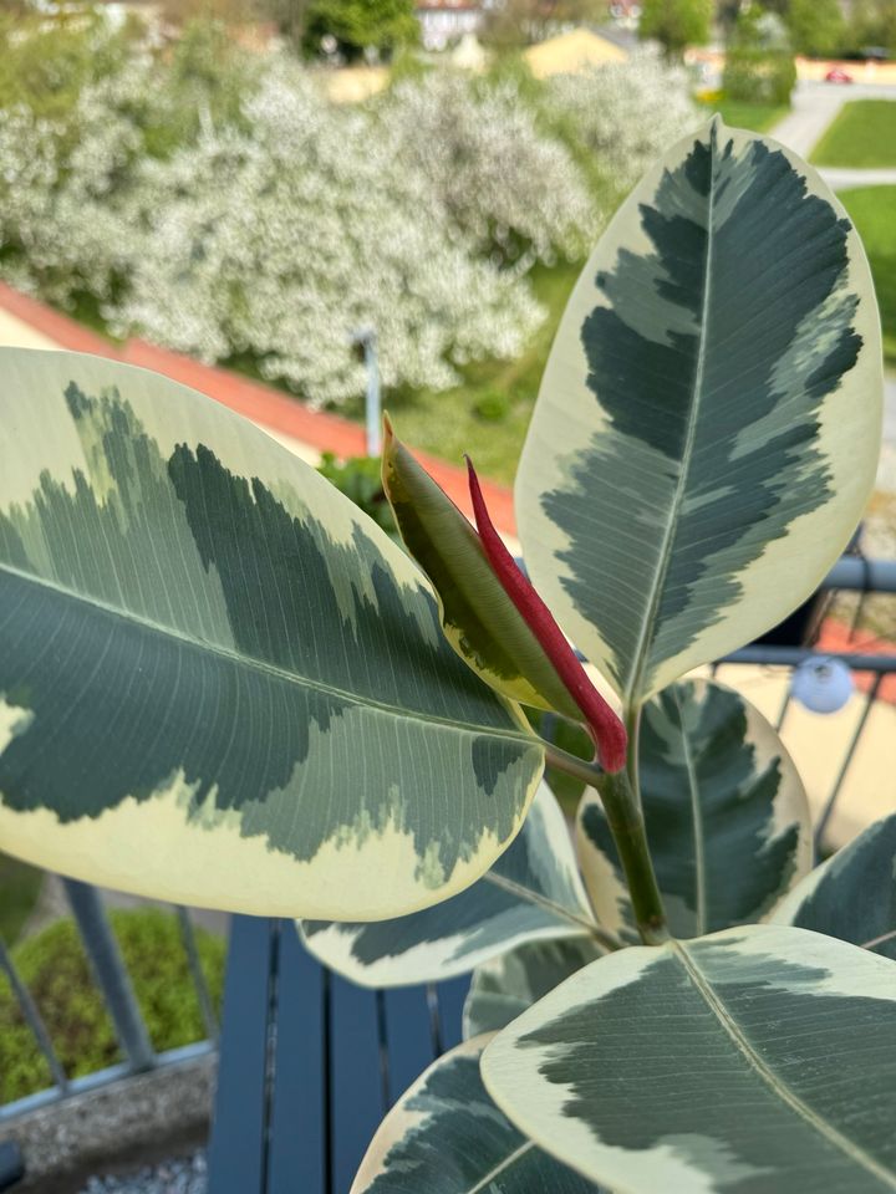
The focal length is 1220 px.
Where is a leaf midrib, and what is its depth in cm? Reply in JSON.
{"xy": [690, 445], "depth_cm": 32.7}
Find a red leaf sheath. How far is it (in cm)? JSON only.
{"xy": [551, 638], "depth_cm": 31.1}
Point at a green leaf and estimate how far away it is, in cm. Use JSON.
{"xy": [701, 412], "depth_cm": 32.7}
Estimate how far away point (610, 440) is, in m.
0.328
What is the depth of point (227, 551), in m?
0.307
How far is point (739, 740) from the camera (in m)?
0.357
